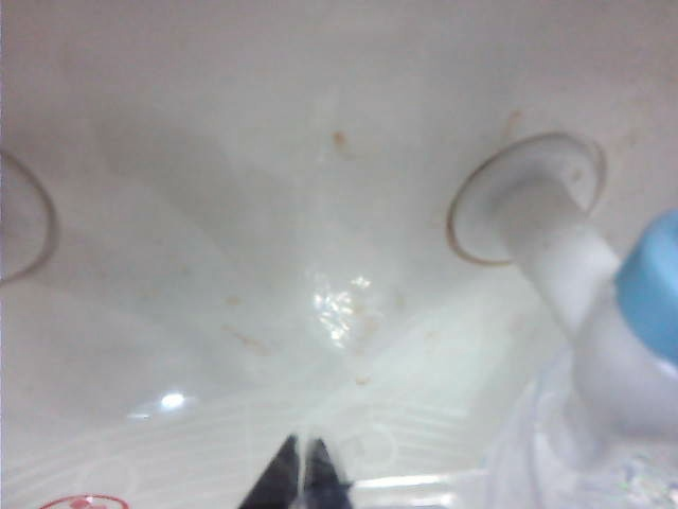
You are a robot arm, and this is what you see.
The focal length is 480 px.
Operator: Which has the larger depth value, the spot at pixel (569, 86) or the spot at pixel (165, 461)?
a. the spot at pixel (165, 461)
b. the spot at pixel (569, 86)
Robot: a
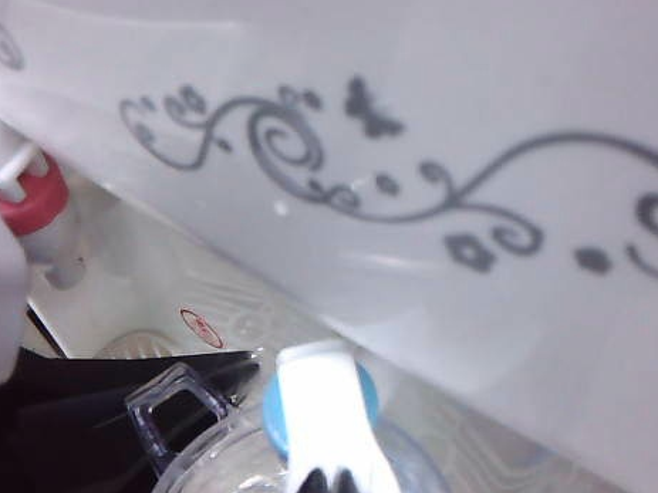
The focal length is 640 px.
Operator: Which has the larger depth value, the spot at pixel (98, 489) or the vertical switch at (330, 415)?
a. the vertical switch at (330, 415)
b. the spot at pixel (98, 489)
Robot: b
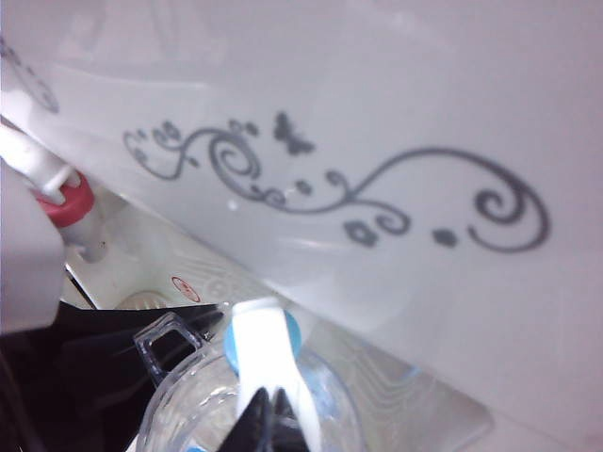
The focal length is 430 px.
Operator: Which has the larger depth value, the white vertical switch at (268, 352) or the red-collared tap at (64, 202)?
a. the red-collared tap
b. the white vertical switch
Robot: a
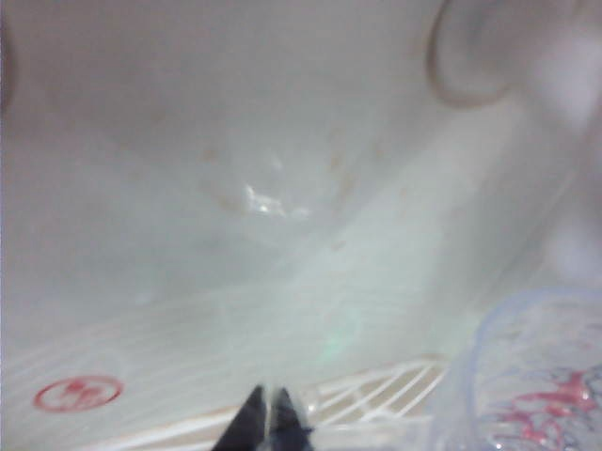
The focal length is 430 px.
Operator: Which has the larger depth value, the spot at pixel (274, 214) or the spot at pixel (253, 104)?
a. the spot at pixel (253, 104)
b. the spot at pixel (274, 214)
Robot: b
